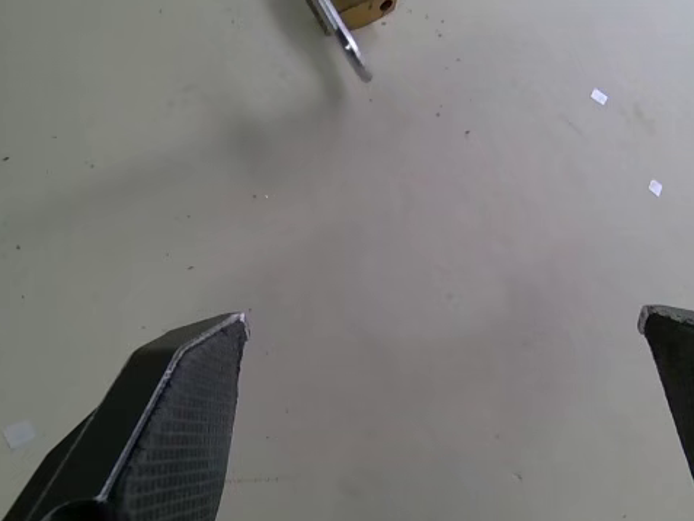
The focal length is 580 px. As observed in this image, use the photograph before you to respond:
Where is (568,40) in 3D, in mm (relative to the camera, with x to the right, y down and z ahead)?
(77, -77, 198)

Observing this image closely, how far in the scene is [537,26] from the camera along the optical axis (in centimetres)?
19.6

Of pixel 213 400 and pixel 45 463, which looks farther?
pixel 213 400

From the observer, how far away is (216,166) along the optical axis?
15.1 cm

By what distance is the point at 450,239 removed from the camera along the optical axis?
0.522ft

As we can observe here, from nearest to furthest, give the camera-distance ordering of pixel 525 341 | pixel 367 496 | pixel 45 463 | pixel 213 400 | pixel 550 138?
pixel 45 463 < pixel 213 400 < pixel 367 496 < pixel 525 341 < pixel 550 138

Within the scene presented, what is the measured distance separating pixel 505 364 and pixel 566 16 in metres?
0.132

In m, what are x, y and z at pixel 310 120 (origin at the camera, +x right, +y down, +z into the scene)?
(-0.010, -0.039, 0.163)

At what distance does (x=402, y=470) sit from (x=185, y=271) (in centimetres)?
6.8

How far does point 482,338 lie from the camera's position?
0.485 feet

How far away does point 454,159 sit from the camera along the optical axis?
17.0 centimetres

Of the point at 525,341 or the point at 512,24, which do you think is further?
the point at 512,24

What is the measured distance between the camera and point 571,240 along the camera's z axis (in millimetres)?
167

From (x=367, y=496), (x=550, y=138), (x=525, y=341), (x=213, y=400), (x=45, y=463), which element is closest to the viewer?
(x=45, y=463)

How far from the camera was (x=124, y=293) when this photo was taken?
132 millimetres

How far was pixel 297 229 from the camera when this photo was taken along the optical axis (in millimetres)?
150

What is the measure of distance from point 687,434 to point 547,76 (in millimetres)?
138

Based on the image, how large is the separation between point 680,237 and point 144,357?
0.169 metres

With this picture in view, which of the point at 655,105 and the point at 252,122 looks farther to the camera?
the point at 655,105

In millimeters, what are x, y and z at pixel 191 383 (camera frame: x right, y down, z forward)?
(-21, 17, 77)

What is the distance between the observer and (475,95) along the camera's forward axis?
17.9 cm

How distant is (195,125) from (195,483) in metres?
0.103
